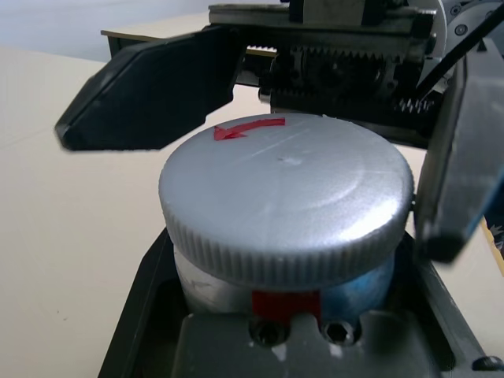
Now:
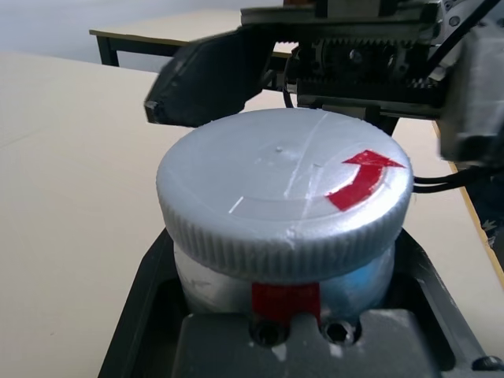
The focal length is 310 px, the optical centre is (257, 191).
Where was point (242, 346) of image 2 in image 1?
on the gripper
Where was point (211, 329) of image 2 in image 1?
on the gripper
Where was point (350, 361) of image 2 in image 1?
on the gripper
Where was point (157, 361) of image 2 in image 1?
on the gripper
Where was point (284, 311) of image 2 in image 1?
on the gripper
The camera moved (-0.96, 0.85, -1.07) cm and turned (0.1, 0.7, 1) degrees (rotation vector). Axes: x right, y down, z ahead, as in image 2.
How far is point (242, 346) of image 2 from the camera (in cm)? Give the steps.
Match in image 1: it moves with the camera, so can't triangulate
Depth ≈ 5.7 cm
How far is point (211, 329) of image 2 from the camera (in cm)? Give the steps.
Match in image 1: it moves with the camera, so can't triangulate
Depth ≈ 6.0 cm
